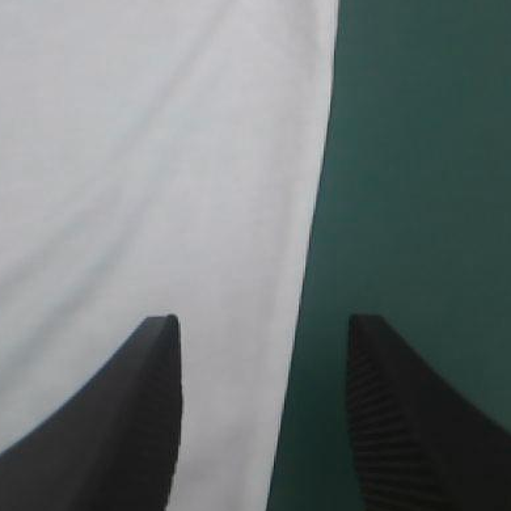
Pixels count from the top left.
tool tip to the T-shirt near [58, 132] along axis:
15.6 centimetres
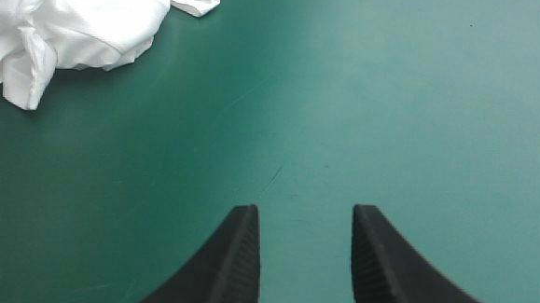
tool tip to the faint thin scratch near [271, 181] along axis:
19.8 centimetres
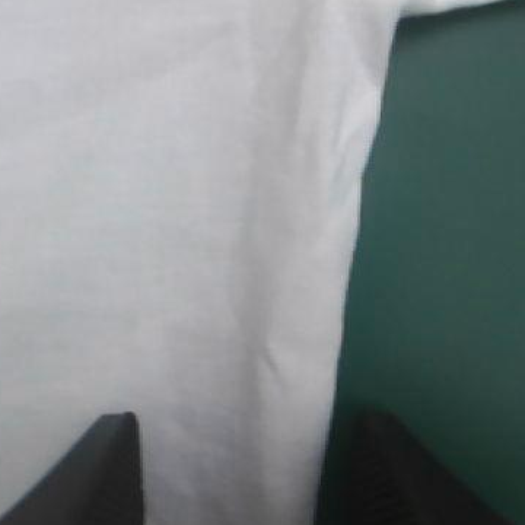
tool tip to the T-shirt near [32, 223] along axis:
2.2 centimetres
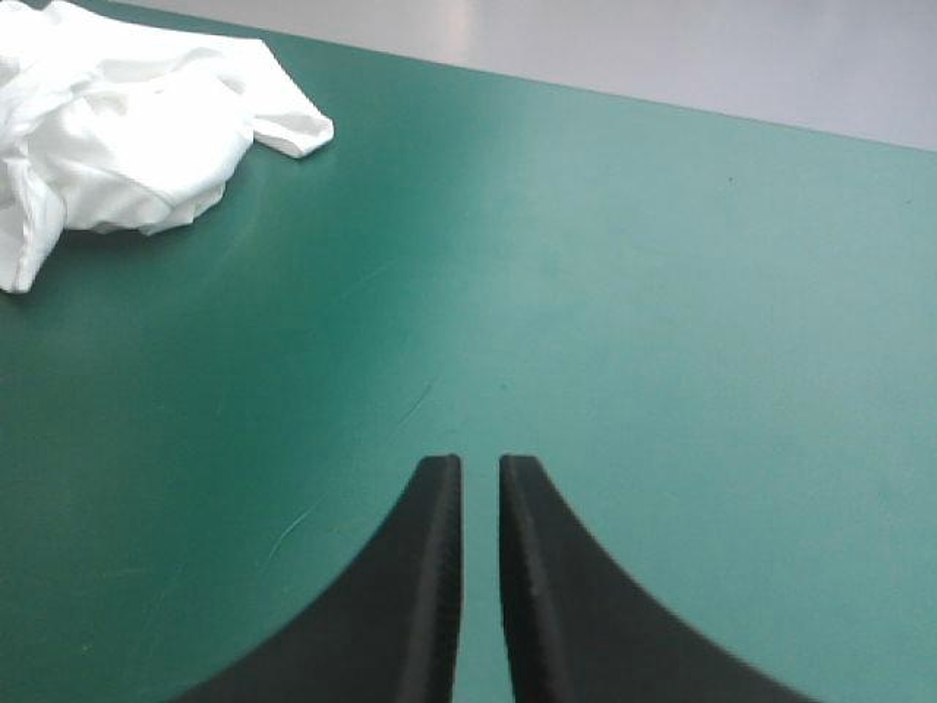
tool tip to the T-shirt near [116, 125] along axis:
29.0 centimetres
